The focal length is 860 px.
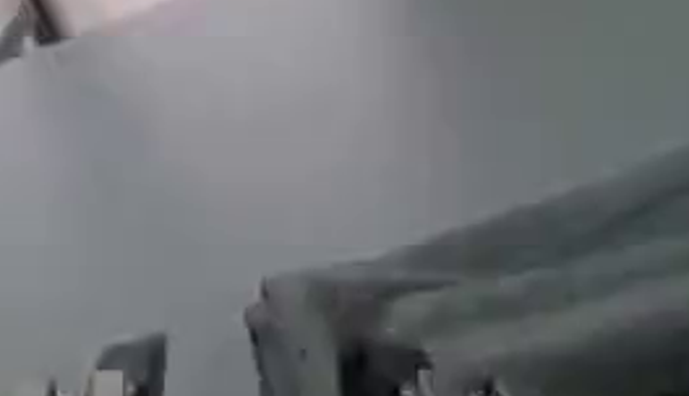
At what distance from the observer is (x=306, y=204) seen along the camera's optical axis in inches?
13.59

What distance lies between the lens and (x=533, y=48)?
39.2 centimetres

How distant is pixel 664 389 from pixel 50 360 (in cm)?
20.5

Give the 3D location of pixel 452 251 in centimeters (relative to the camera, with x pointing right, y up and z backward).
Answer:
(3.2, -1.6, -28.0)

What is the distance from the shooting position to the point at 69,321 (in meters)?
0.328

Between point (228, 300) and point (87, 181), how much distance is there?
15.2 centimetres

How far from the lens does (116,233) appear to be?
1.219ft

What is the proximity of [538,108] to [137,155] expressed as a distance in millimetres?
196

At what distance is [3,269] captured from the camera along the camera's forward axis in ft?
1.235

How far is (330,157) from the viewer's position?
368mm

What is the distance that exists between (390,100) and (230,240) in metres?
0.104

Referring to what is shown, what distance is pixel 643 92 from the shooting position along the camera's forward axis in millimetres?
337

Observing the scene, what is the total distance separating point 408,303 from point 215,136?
0.645 feet

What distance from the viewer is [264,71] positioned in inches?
18.21

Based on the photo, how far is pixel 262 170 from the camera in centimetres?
37.8

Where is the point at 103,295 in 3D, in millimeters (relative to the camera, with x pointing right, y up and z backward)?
(-97, -39, -335)

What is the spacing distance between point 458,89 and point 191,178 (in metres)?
0.125

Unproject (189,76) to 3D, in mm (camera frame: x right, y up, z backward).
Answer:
(-91, 70, -489)
